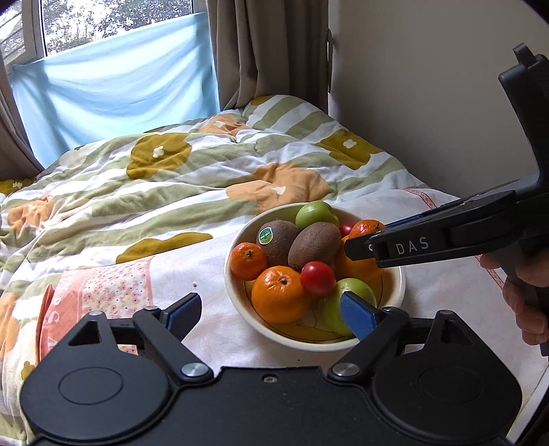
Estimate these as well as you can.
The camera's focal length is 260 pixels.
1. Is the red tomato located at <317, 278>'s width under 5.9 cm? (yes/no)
yes
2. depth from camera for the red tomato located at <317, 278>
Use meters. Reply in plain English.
The red tomato located at <317, 278> appears at a camera distance of 0.218 m.
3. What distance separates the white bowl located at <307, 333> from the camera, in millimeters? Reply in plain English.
The range from the camera to the white bowl located at <307, 333> is 240 mm.
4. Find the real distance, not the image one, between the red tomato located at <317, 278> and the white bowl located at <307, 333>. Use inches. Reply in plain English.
The actual distance between the red tomato located at <317, 278> and the white bowl located at <307, 333> is close to 2.5 in.
